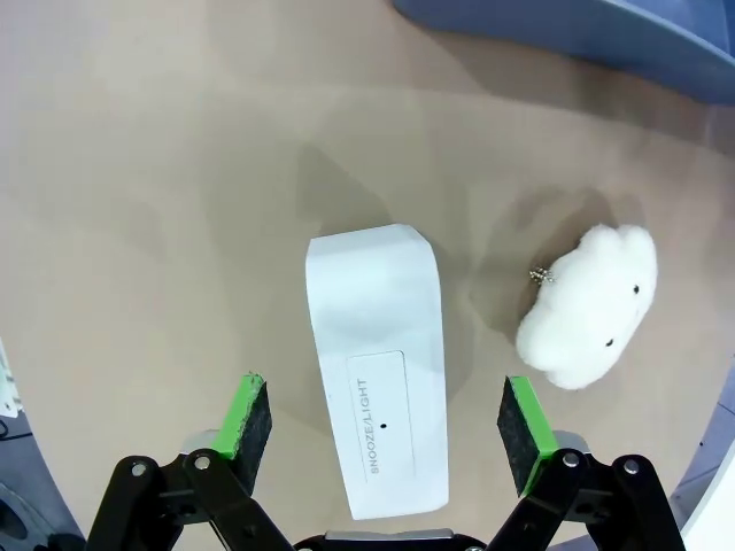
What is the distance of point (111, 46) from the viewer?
163 mm

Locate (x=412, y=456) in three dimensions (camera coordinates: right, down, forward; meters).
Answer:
(0.019, 0.073, 0.166)

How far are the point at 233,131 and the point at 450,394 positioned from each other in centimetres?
19.0

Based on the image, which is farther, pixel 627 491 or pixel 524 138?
pixel 524 138

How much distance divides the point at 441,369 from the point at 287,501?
173 mm

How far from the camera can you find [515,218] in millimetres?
214

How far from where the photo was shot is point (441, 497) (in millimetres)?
176

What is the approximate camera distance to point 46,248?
0.188 metres

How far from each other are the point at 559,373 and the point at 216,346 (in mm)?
187

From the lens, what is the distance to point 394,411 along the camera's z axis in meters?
0.158

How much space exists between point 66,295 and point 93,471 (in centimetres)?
13.5

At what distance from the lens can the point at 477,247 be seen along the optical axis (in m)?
0.216

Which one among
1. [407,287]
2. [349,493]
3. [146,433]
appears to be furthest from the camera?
[146,433]

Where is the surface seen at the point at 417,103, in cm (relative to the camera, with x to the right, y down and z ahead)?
(2.4, -8.9, 19.1)

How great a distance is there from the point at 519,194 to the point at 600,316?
77 millimetres

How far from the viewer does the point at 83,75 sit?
0.540 ft

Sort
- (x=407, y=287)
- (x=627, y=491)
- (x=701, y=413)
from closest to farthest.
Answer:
(x=627, y=491), (x=407, y=287), (x=701, y=413)

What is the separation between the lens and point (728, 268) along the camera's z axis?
245 mm

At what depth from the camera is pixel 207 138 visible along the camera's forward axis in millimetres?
185

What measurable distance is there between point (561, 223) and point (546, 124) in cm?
5.6

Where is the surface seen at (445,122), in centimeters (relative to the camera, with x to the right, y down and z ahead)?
(3.8, -8.1, 19.6)

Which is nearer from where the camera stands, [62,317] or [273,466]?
[62,317]

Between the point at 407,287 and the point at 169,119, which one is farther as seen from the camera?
the point at 169,119
